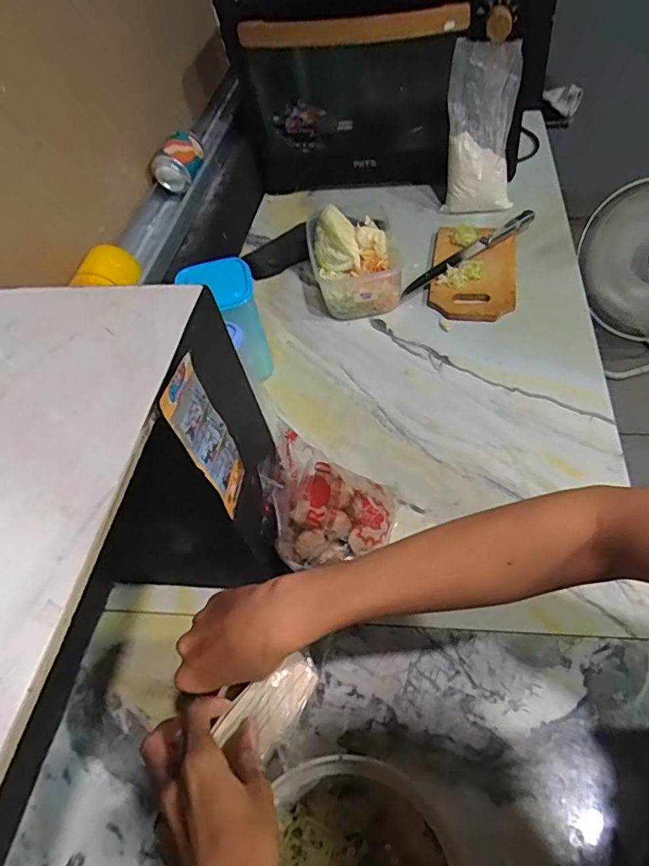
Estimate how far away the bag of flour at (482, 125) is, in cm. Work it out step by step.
Edge pixels: (488, 41), (472, 213)
True span ~ 28.5 cm
Apparent span = sqrt((488 - 472)**2 + (213 - 41)**2) = 173 px
Focal length ~ 530 px
Distance from the camera = focal length * true span / apparent span = 530 * 28.5 / 173 = 87.3 cm
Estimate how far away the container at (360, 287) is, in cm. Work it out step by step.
Edge pixels: (317, 211), (395, 308)
True span ~ 19.6 cm
Apparent span = sqrt((395 - 317)**2 + (308 - 211)**2) = 124 px
Distance from the camera = focal length * true span / apparent span = 530 * 19.6 / 124 = 83.8 cm
